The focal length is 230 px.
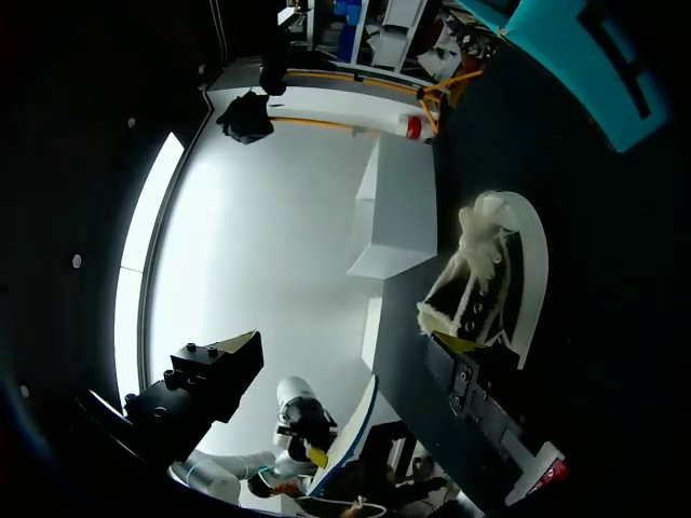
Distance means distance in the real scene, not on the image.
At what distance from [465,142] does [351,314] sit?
4.697 ft

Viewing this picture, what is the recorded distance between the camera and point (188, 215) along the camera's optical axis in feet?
5.183

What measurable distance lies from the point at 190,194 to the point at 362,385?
215.5cm

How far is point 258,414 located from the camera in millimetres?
1358

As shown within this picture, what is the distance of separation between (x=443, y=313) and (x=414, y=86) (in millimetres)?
2460

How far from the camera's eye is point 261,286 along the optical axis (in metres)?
1.570

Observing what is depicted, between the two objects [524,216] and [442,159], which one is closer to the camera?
[524,216]

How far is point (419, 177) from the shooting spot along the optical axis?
0.470 meters

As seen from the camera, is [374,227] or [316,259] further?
[316,259]

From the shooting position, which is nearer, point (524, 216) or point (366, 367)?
point (524, 216)

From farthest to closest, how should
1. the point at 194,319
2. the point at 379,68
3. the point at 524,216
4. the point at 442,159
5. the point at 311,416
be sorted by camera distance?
the point at 379,68 > the point at 194,319 > the point at 442,159 > the point at 311,416 > the point at 524,216

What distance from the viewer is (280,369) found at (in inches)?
58.27

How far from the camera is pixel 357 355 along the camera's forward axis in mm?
1580

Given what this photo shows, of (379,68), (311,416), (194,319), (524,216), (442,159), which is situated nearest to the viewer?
(524,216)

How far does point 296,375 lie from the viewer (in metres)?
1.495

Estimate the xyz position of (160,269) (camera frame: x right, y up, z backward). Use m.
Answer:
(-1.595, -0.111, -1.467)

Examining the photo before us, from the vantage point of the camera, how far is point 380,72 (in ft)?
5.448

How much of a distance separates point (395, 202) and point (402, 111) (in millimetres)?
1968

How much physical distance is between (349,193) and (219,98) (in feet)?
5.821

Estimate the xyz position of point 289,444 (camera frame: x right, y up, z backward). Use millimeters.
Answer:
(-108, -357, -314)

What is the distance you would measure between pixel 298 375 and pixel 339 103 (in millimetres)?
2375

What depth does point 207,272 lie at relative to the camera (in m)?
1.526

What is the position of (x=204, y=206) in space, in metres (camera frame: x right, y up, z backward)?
(-1.190, 0.416, -1.612)
